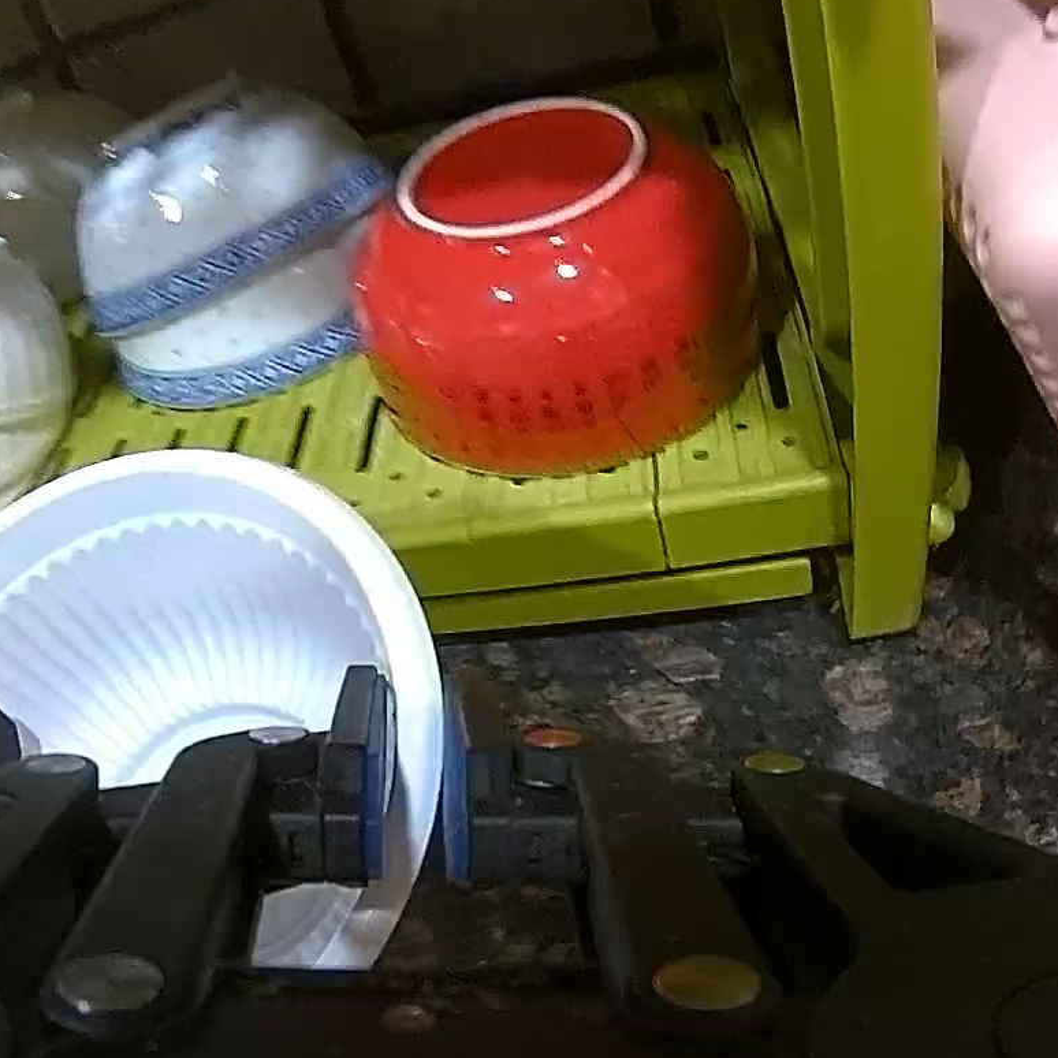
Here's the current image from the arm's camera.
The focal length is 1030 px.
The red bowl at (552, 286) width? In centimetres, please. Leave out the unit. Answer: 11
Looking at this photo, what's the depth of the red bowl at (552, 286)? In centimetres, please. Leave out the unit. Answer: 25
